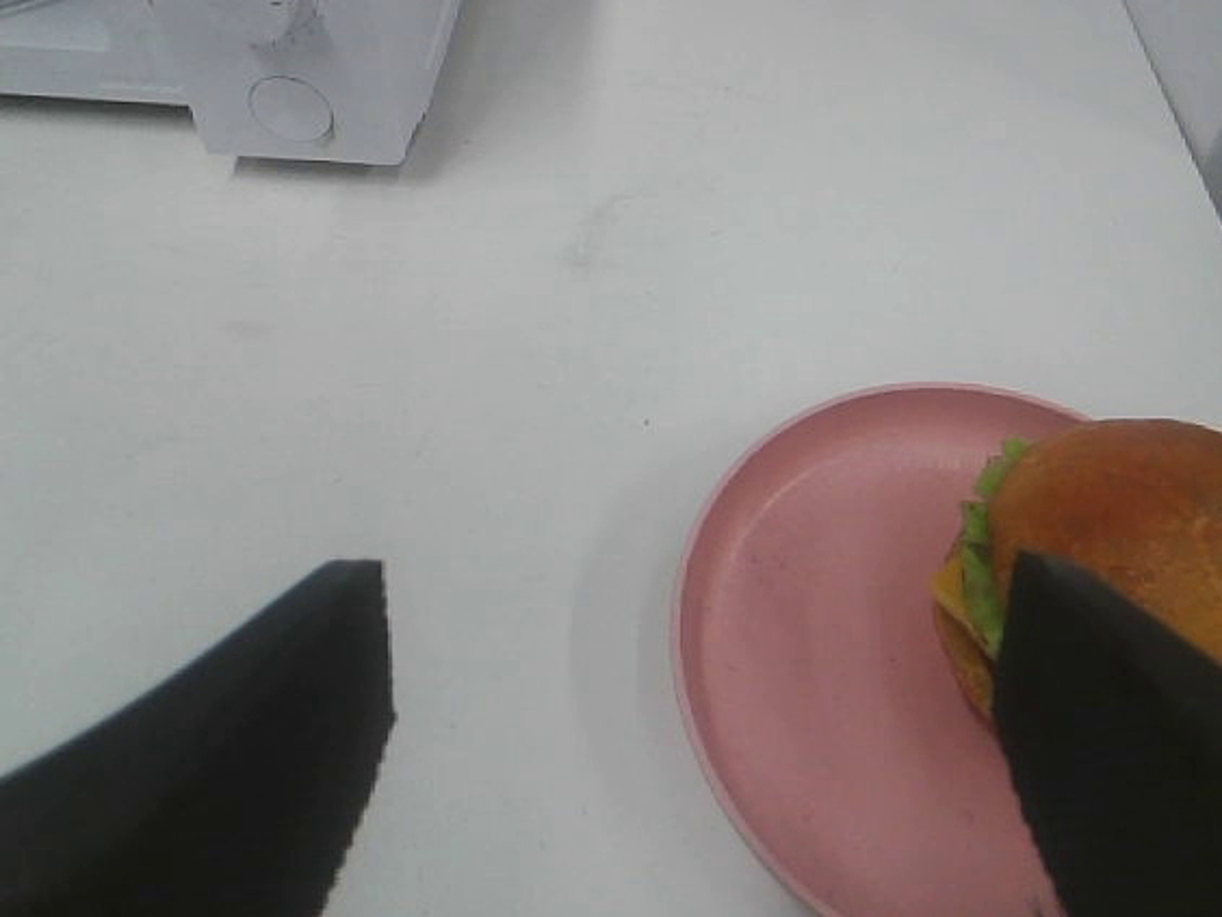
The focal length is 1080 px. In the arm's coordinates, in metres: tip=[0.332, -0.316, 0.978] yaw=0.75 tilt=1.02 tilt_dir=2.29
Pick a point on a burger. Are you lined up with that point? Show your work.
Burger: pixel (1160, 560)
Spot straight below the gripper: below the picture
Offset right in the picture ≈ 0.124 m
Offset up in the picture ≈ 0.074 m
Picture right, in the arm's axes = (cos(yaw), sin(yaw)) = (cos(0.75), sin(0.75)) = (0.732, 0.682)
Picture up, in the arm's axes = (-sin(yaw), cos(yaw)) = (-0.682, 0.732)
Move = offset right · picture right + offset up · picture up = 0.124 · (0.732, 0.682) + 0.074 · (-0.682, 0.732) = (0.040, 0.139) m
Goal = tip + move = (0.332, -0.316) + (0.040, 0.139) = (0.372, -0.177) m
Distance to move = √(0.040² + 0.139²) = 0.145 m
Lined up (within 0.02 m)? 0.145 ≥ 0.02, so no
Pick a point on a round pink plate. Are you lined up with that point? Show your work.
Round pink plate: pixel (813, 614)
Spot straight below the gripper: below the picture
Offset right in the picture ≈ 0.058 m
Offset up in the picture ≈ 0.110 m
Picture right, in the arm's axes = (cos(yaw), sin(yaw)) = (cos(0.75), sin(0.75)) = (0.732, 0.682)
Picture up, in the arm's axes = (-sin(yaw), cos(yaw)) = (-0.682, 0.732)
Move = offset right · picture right + offset up · picture up = 0.058 · (0.732, 0.682) + 0.110 · (-0.682, 0.732) = (-0.033, 0.120) m
Goal = tip + move = (0.332, -0.316) + (-0.033, 0.120) = (0.299, -0.196) m
Distance to move = √((-0.033)² + 0.120²) = 0.124 m
Lined up (within 0.02 m)? 0.124 ≥ 0.02, so no
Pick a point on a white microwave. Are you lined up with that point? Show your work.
White microwave: pixel (326, 11)
Spot straight below the gripper: below the picture
Offset right in the picture ≈ -0.137 m
Offset up in the picture ≈ 0.341 m
Picture right, in the arm's axes = (cos(yaw), sin(yaw)) = (cos(0.75), sin(0.75)) = (0.732, 0.682)
Picture up, in the arm's axes = (-sin(yaw), cos(yaw)) = (-0.682, 0.732)
Move = offset right · picture right + offset up · picture up = -0.137 · (0.732, 0.682) + 0.341 · (-0.682, 0.732) = (-0.333, 0.156) m
Goal = tip + move = (0.332, -0.316) + (-0.333, 0.156) = (-0.001, -0.160) m
Distance to move = √((-0.333)² + 0.156²) = 0.368 m
Lined up (within 0.02 m)? 0.368 ≥ 0.02, so no
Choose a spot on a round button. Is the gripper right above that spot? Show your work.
Round button: pixel (291, 105)
Spot straight below the gripper: below the picture
Offset right in the picture ≈ -0.162 m
Offset up in the picture ≈ 0.340 m
Picture right, in the arm's axes = (cos(yaw), sin(yaw)) = (cos(0.75), sin(0.75)) = (0.732, 0.682)
Picture up, in the arm's axes = (-sin(yaw), cos(yaw)) = (-0.682, 0.732)
Move = offset right · picture right + offset up · picture up = -0.162 · (0.732, 0.682) + 0.340 · (-0.682, 0.732) = (-0.350, 0.138) m
Goal = tip + move = (0.332, -0.316) + (-0.350, 0.138) = (-0.018, -0.178) m
Distance to move = √((-0.350)² + 0.138²) = 0.376 m
Lined up (within 0.02 m)? 0.376 ≥ 0.02, so no
